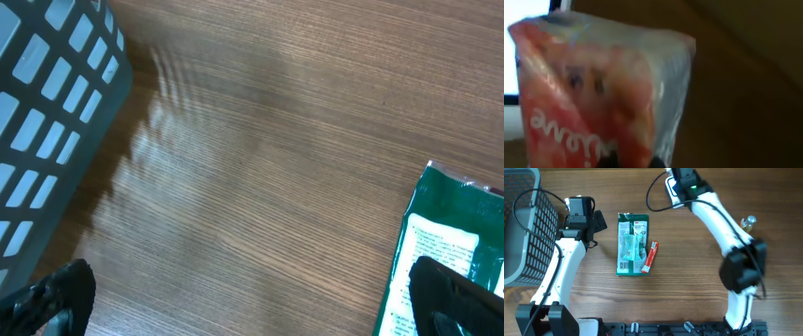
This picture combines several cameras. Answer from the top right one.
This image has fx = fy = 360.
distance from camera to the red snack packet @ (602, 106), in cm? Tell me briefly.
The red snack packet @ (602, 106) lies at roughly 9.2 cm from the camera.
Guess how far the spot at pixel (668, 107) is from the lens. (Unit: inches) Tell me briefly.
From where the picture was taken, the spot at pixel (668, 107) is about 3.8 in away.
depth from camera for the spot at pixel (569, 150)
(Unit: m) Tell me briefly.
The depth of the spot at pixel (569, 150) is 0.102 m.
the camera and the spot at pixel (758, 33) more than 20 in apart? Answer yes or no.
no
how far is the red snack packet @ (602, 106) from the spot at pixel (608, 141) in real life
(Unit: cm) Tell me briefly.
Going straight from the spot at pixel (608, 141) to the red snack packet @ (602, 106) covers 0.9 cm.
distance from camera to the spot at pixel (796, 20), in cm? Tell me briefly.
The spot at pixel (796, 20) lies at roughly 35.4 cm from the camera.
